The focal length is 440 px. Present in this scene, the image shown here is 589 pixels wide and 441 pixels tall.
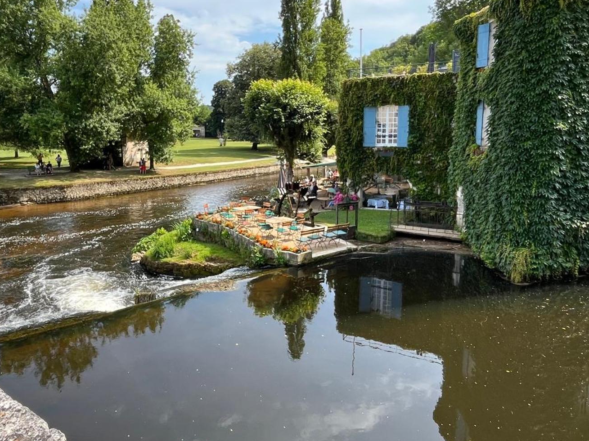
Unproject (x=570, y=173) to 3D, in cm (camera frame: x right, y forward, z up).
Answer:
(746, 1313, 136)

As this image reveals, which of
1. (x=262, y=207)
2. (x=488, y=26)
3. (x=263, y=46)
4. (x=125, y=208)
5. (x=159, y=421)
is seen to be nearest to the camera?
(x=159, y=421)

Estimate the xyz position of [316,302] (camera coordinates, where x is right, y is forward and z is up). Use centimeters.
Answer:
(52, 1184, -211)

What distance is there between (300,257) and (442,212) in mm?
6941

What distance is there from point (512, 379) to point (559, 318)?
10.8 ft

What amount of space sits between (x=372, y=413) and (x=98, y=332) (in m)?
6.15

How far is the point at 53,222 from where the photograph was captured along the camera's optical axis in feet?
69.8

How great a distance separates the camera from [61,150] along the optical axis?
33352 millimetres

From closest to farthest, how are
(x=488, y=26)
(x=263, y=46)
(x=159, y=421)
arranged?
1. (x=159, y=421)
2. (x=488, y=26)
3. (x=263, y=46)

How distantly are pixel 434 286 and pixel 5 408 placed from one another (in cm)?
1184

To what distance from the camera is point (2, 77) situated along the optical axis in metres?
26.0

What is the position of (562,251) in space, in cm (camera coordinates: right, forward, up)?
(737, 1350, -80)

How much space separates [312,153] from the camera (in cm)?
2465

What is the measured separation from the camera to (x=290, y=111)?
877 inches

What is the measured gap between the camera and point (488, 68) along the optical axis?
566 inches

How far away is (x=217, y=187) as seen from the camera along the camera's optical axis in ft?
110

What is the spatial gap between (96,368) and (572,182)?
42.8 feet

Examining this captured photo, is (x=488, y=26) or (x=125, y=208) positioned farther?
(x=125, y=208)

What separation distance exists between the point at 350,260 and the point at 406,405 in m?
7.62

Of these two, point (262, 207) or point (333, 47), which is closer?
point (262, 207)

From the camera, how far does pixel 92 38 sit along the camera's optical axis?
2783 centimetres

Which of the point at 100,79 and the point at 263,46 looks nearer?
the point at 100,79

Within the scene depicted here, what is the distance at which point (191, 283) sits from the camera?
13.3 meters
